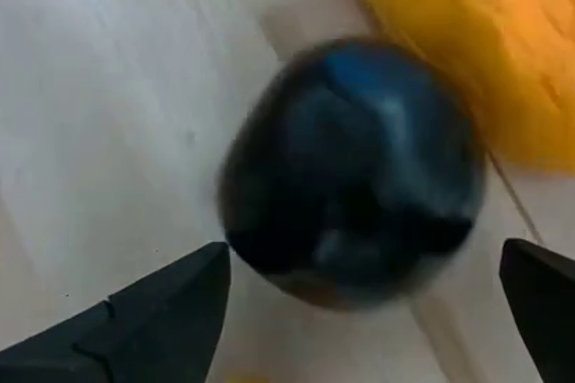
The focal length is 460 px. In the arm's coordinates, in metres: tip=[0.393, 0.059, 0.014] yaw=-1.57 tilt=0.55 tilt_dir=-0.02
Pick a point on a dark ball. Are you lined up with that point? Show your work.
Dark ball: at (351, 190)
Spot straight below the gripper: (379, 266)
Gap right in the picture ~ -0.007 m
Gap up in the picture ~ 0.014 m
Picture right, in the arm's axes = (cos(yaw), sin(yaw)) = (cos(-1.57), sin(-1.57)) = (0.001, -1.000)
Picture up, in the arm's axes = (-sin(yaw), cos(yaw)) = (1.000, 0.001)
Move = gap right * picture right + gap up * picture up = -0.007 * (0.001, -1.000) + 0.014 * (1.000, 0.001) = (0.014, 0.007) m
Target = tip + move = (0.393, 0.059) + (0.014, 0.007) = (0.407, 0.066) m
Length of the move = sqrt(0.014**2 + 0.007**2) = 0.016 m
Lined up (within 0.02 m)? 0.016 < 0.02, so yes
